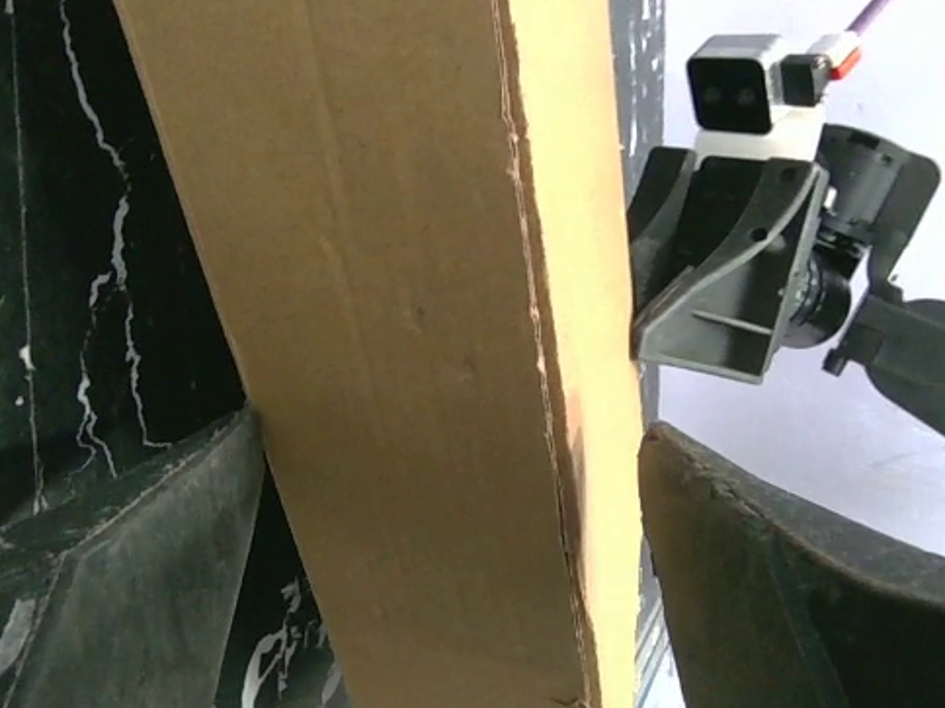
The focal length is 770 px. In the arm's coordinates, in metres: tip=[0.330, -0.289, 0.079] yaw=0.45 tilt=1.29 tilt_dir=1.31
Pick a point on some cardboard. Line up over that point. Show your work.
Cardboard: at (371, 49)
Going straight down, the gripper lands at: (192, 414)
Error right in the image ≈ -0.044 m (measured in the arm's xy plane; from this camera angle, the point appears right of the landing spot)
Error up in the image ≈ 0.060 m
Image right, in the arm's axes = (cos(yaw), sin(yaw)) = (cos(0.45), sin(0.45)) = (0.900, 0.435)
Image up, in the arm's axes = (-sin(yaw), cos(yaw)) = (-0.435, 0.900)
Move = error right × image right + error up × image up = -0.044 × (0.900, 0.435) + 0.060 × (-0.435, 0.900) = (-0.066, 0.035) m
Target = tip + move = (0.330, -0.289) + (-0.066, 0.035) = (0.264, -0.254) m
Distance to move = √((-0.066)² + 0.035²) = 0.075 m
Lined up before the move (within 0.02 m)? 0.075 ≥ 0.02, so no
